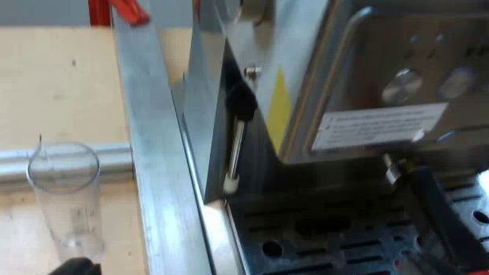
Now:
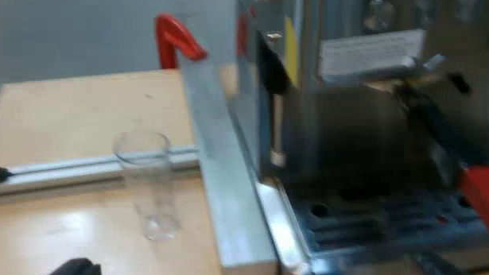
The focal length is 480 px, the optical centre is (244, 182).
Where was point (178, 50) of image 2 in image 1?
[114, 8]
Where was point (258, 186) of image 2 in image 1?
[204, 209]
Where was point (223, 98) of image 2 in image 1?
[165, 83]
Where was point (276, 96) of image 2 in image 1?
[238, 122]
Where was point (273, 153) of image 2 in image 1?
[227, 180]
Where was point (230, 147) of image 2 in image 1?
[173, 152]
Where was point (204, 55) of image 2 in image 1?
[146, 20]
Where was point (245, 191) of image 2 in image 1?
[188, 215]
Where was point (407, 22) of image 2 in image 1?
[431, 97]
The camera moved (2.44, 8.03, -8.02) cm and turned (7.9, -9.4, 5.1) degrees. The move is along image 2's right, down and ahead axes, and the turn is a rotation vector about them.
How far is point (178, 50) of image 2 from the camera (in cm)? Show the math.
Match in image 1: (114, 8)
Lens distortion: small
Corrected for the turn = (114, 8) rotated by (-7.9, 9.4, -5.1) degrees = (188, 92)
Disparity in y = 92 - 50 = 42 px
Pixels from centre = 92 - 182 = -90 px
Depth = (focal length × move down - pixels from centre × move ahead) / disparity = (480 × 8.03 - (-90) × (-8.02)) / 42 = (3854.4 - 721.8) / 42 = 3132.6 / 42 = 74.6 cm
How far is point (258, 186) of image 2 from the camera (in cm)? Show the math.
Match in image 1: (204, 209)
Lens distortion: small
Corrected for the turn = (204, 209) rotated by (-7.9, 9.4, -5.1) degrees = (289, 276)
Disparity in y = 276 - 186 = 90 px
Pixels from centre = 276 - 182 = 94 px
Depth = (focal length × move down - pixels from centre × move ahead) / disparity = (480 × 8.03 - 94 × (-8.02)) / 90 = (3854.4 - (-753.88)) / 90 = 4608.28 / 90 = 51.2 cm
